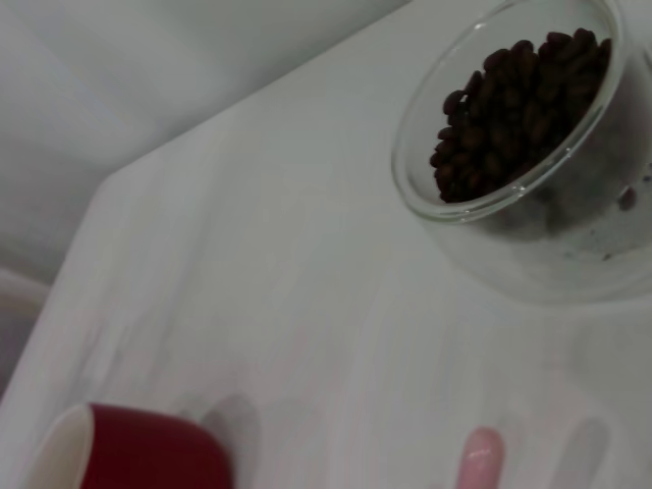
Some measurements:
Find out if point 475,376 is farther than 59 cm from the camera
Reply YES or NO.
NO.
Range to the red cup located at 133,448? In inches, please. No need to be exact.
Approx. 12 in.
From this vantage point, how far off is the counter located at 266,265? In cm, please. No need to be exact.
Approx. 40 cm.
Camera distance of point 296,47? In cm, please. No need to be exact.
Approx. 51 cm.
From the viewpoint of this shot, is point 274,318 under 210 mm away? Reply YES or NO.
NO.
